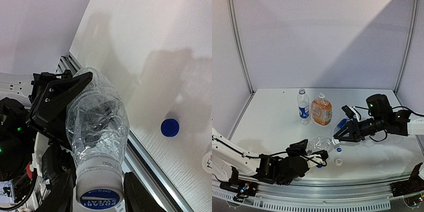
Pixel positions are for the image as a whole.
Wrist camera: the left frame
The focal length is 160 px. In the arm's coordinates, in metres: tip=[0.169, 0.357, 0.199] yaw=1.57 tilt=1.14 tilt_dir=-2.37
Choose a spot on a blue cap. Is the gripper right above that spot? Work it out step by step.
Blue cap: at (169, 127)
Where the gripper would land: (206, 148)
Offset right in the image: about -0.059 m
Offset up in the image: about 0.040 m
Image right, in the arm's axes = (cos(yaw), sin(yaw)) = (cos(1.57), sin(1.57)) = (0.001, 1.000)
Image up, in the arm's axes = (-sin(yaw), cos(yaw)) = (-1.000, 0.001)
Move = offset right * image right + offset up * image up = -0.059 * (0.001, 1.000) + 0.040 * (-1.000, 0.001) = (-0.040, -0.059) m
New position = tip + move = (0.169, 0.357) + (-0.040, -0.059) = (0.129, 0.298) m
Length of the move = sqrt((-0.040)^2 + (-0.059)^2) = 0.071 m
Lined up (within 0.02 m)? 0.071 >= 0.02, so no
